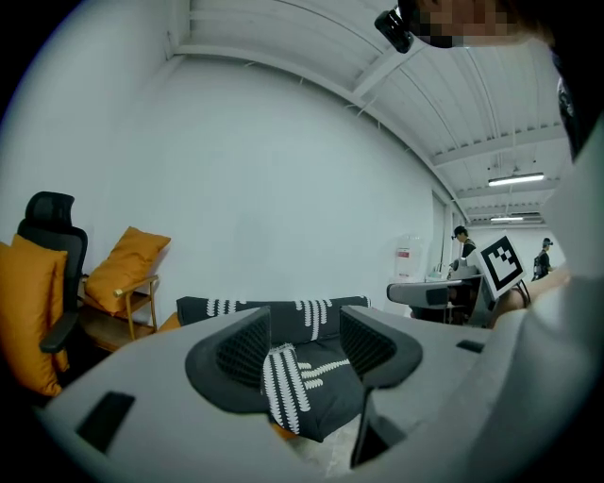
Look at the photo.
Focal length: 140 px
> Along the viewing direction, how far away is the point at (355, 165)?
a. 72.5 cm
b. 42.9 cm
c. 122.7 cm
c. 122.7 cm
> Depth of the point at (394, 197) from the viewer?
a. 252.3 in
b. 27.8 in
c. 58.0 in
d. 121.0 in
c. 58.0 in
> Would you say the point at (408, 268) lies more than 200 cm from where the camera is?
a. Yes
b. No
b. No
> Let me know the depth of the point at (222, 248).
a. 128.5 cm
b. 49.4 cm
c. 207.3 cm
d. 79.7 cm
d. 79.7 cm
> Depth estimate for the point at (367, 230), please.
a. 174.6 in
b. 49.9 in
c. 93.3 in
b. 49.9 in
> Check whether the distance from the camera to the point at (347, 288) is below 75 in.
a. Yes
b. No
a. Yes
